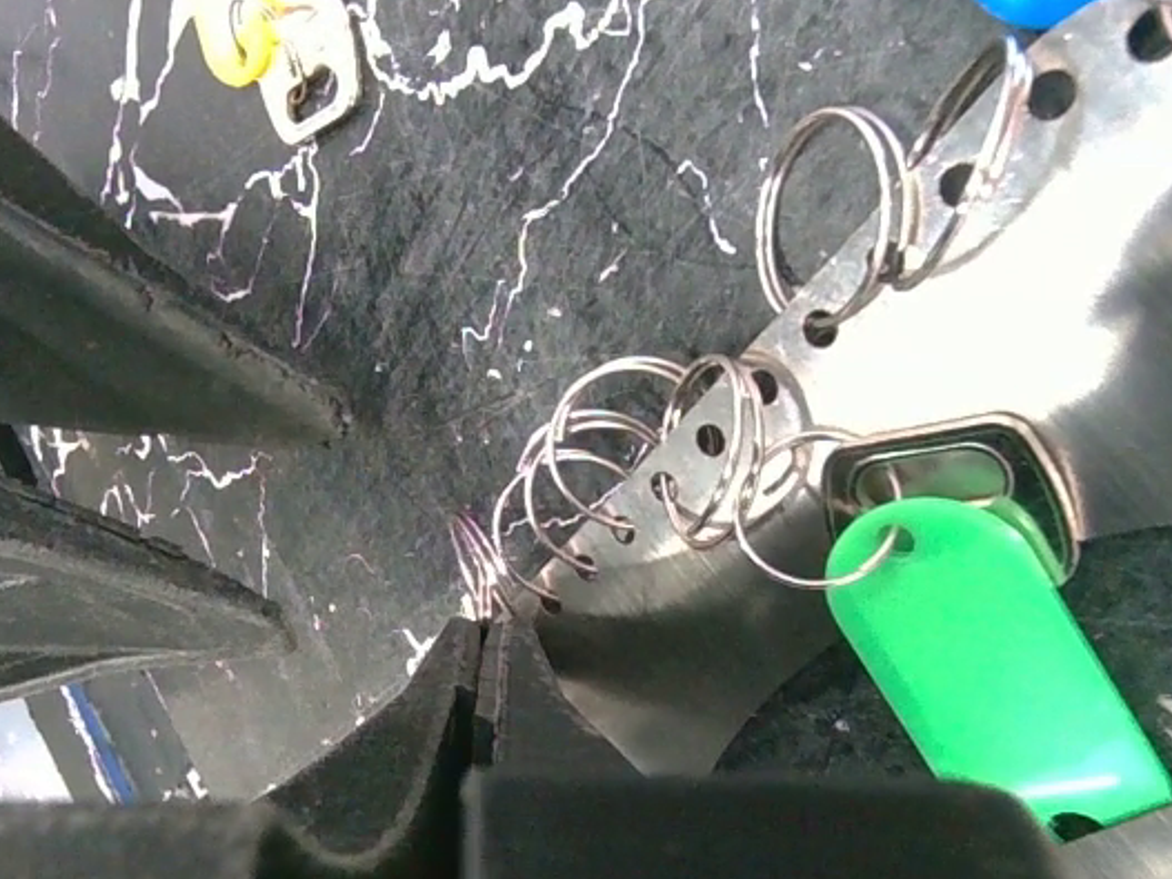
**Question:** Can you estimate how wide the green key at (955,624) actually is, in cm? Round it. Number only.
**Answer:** 2

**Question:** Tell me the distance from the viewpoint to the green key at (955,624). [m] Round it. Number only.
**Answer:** 0.10

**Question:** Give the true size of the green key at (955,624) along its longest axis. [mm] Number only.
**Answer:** 39

